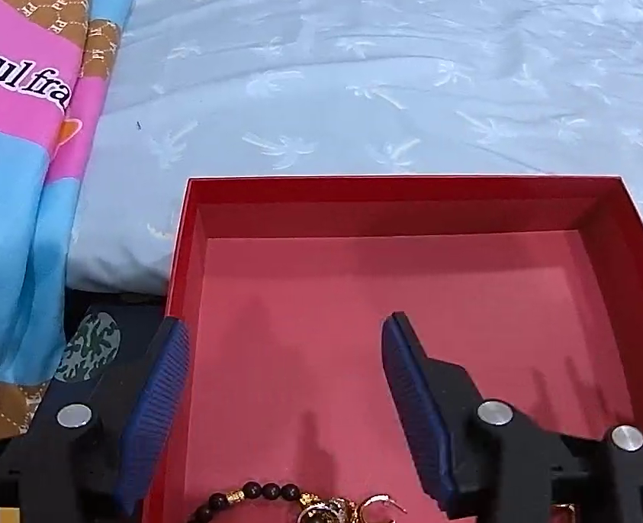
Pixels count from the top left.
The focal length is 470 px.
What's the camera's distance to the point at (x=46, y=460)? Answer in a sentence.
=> I'd estimate 0.064 m.
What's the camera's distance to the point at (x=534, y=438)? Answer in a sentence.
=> I'd estimate 0.074 m.
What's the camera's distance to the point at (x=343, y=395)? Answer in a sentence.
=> I'd estimate 0.213 m.
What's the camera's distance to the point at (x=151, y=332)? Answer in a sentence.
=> I'd estimate 0.256 m.
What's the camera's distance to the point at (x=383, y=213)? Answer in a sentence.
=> I'd estimate 0.242 m.
